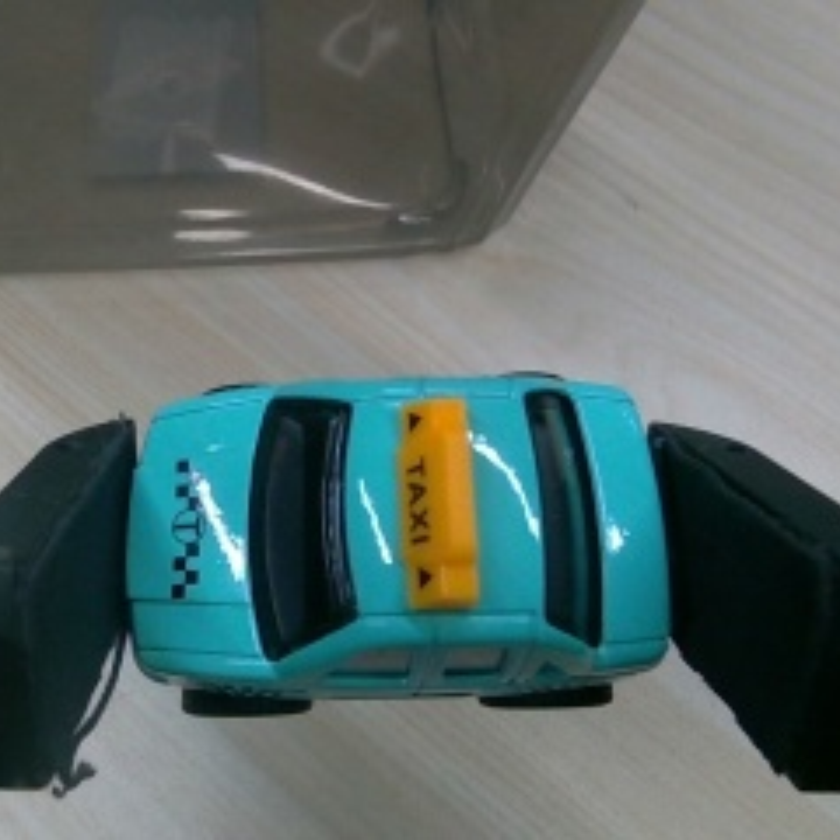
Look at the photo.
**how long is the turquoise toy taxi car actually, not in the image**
5.7 cm.

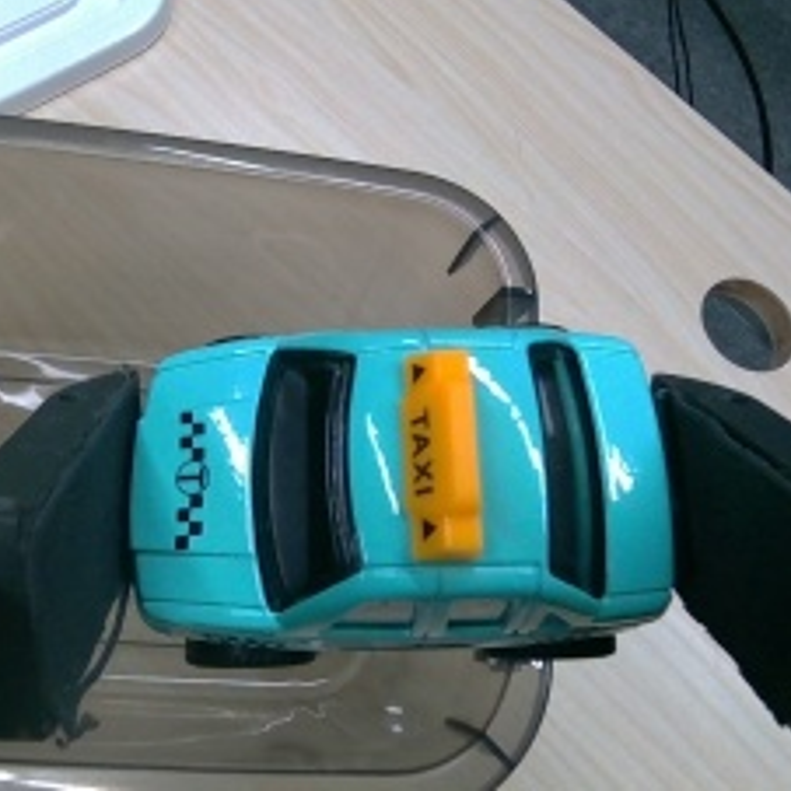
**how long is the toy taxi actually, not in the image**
5.8 cm.

